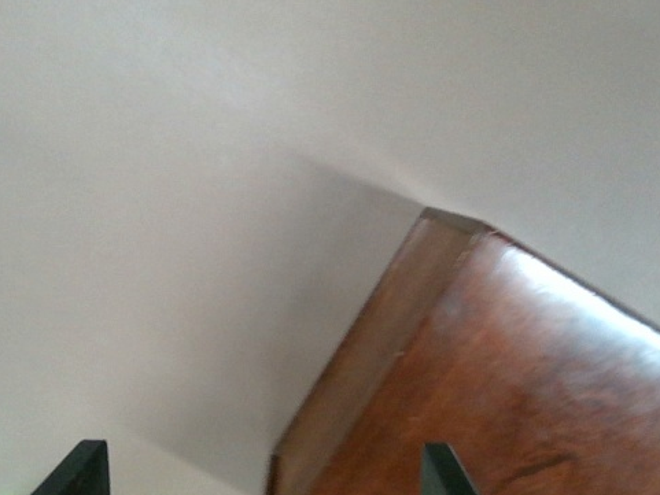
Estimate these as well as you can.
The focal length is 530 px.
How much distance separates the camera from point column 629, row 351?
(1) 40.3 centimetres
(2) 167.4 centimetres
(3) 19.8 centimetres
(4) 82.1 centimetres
1

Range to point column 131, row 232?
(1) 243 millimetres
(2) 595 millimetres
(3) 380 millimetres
2

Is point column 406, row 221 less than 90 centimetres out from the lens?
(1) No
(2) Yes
2

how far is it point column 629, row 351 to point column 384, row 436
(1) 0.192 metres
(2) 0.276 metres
1

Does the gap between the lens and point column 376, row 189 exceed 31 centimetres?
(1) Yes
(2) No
1

